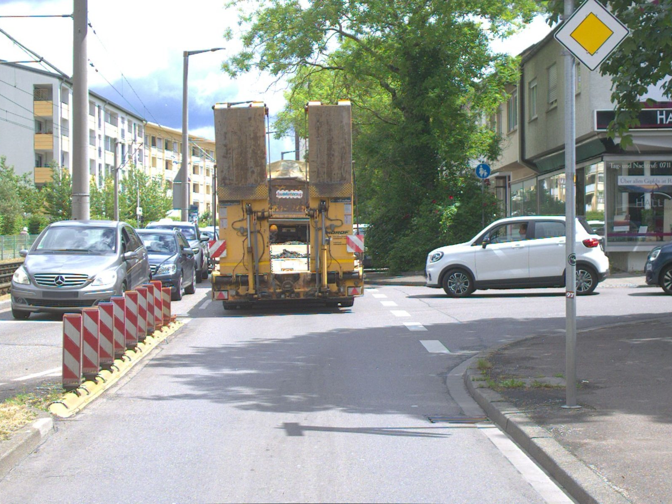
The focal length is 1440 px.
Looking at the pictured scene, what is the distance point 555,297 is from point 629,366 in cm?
1366

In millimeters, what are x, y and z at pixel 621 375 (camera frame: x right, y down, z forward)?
(2684, 1155, 13574)

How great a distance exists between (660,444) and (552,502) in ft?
5.49

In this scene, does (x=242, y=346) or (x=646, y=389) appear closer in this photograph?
(x=646, y=389)

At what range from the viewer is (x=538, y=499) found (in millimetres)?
8126

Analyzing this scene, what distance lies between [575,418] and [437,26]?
91.3 ft

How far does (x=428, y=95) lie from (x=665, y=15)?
25.0m

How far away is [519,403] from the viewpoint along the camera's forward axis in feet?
38.1

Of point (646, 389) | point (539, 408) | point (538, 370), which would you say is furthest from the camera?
point (538, 370)

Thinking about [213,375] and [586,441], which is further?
[213,375]

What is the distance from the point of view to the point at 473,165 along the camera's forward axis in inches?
1579

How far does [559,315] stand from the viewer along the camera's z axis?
74.3 ft

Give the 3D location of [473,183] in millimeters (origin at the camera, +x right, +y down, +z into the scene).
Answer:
(3838, -1898, 40162)

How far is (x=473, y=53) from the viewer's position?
122 ft

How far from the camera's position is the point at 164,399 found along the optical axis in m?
12.5

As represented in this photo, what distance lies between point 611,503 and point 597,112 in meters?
29.1

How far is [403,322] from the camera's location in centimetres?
2176

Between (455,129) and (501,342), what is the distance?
73.8 ft

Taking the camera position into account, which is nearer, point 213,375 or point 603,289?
point 213,375

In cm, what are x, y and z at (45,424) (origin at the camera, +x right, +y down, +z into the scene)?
(-202, 119, 997)

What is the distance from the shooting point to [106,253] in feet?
75.9

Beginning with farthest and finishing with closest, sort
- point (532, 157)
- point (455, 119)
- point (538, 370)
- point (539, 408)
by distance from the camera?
point (532, 157) → point (455, 119) → point (538, 370) → point (539, 408)

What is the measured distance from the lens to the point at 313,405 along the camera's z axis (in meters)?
12.3
